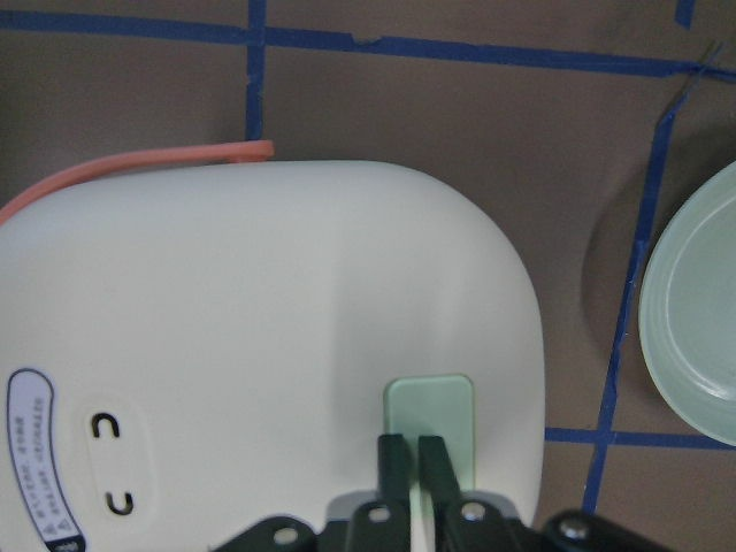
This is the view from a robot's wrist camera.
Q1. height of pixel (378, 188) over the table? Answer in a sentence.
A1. Relative to the table, the height of pixel (378, 188) is 16.5 centimeters.

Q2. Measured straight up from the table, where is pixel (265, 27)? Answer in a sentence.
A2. Relative to the table, the height of pixel (265, 27) is 0.0 centimeters.

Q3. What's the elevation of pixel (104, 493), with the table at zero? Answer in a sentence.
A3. Relative to the table, the height of pixel (104, 493) is 17.8 centimeters.

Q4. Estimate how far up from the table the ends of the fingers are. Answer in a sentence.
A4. The tool tip's height over the table is 18.5 centimeters.

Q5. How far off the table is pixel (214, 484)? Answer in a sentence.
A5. Relative to the table, the height of pixel (214, 484) is 17.9 centimeters.

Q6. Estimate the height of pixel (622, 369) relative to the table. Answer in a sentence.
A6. Pixel (622, 369) is 0.0 centimeters above the table.

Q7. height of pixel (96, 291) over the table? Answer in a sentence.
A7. Pixel (96, 291) is 17.5 centimeters above the table.

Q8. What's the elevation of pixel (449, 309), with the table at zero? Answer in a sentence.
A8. Pixel (449, 309) is 17.4 centimeters above the table.

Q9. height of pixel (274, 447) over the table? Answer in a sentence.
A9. Measured up from the table, pixel (274, 447) is at 17.8 centimeters.

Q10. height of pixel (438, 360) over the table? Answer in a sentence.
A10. Pixel (438, 360) is 17.7 centimeters above the table.

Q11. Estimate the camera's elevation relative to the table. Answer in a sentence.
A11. The camera is 32.7 centimeters above the table.

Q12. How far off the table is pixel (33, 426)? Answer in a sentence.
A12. Measured up from the table, pixel (33, 426) is at 17.7 centimeters.

